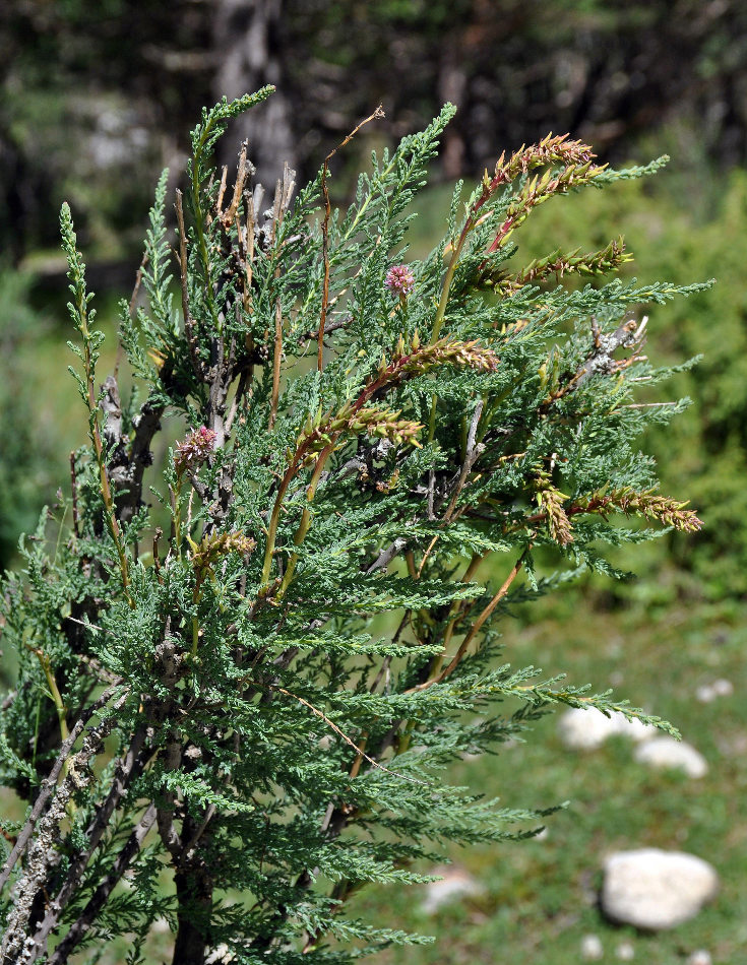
Input: How much does the thin branch @ <326, 233> measure along its longest side in meters?
Output: 0.2 m
Input: Is the white rock @ <656, 887> or is the thin branch @ <326, 233> the farther one from the camera?
Output: The white rock
Input: Please compute the straight-line distance between the small pebble @ <672, 756> and the white rock @ <656, 887>. Use meters.
Output: 0.3 m
Input: Among the small pebble @ <672, 756> and the white rock @ <656, 887>, which one is larger lengthwise?
Output: The white rock
